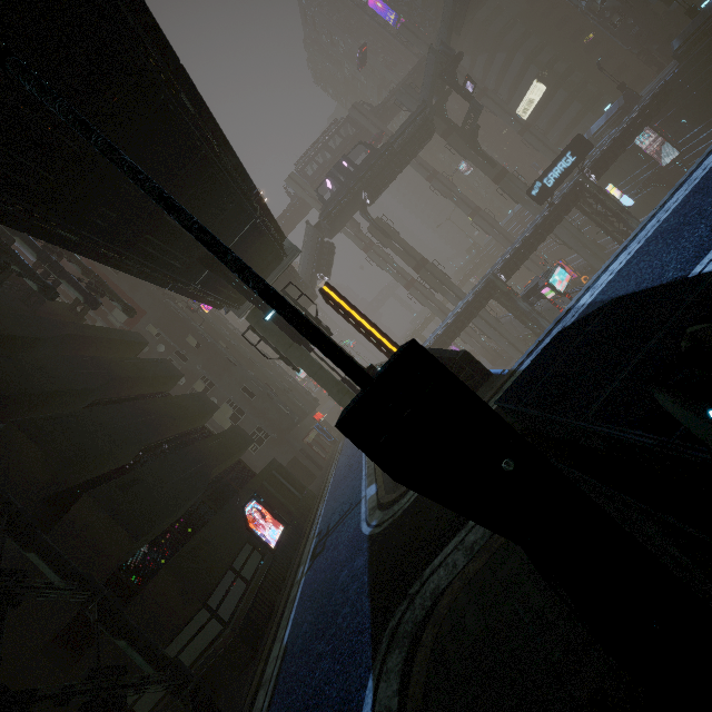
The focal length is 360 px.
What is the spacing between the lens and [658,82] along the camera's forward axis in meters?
39.1

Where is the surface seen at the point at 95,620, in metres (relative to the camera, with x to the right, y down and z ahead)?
(-5.95, 6.03, 8.12)

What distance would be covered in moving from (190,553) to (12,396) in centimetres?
731

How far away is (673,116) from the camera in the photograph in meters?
38.1

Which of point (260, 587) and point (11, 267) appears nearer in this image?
point (260, 587)

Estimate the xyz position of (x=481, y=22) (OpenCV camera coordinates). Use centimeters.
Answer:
(2015, -5364, 5731)

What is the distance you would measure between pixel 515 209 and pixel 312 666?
79.1 metres

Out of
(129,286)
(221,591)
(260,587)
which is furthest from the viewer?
(129,286)

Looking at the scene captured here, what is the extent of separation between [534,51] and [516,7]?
7.67 meters

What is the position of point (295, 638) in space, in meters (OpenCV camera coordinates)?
(-1.46, 6.79, 8.57)

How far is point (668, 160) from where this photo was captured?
4206 centimetres

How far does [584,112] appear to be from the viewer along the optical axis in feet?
192

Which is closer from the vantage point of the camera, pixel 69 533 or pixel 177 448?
pixel 69 533

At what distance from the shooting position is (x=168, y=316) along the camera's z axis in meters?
28.7

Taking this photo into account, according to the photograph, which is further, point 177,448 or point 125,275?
point 125,275

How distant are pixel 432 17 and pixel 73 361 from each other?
253ft

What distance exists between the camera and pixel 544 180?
111ft

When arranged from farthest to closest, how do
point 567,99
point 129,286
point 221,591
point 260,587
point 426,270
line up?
point 567,99, point 426,270, point 129,286, point 260,587, point 221,591

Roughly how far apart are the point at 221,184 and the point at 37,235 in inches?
219

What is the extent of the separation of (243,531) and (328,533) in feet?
11.1

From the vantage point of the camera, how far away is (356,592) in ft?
25.2

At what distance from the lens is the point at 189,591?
980 centimetres

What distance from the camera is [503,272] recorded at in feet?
120
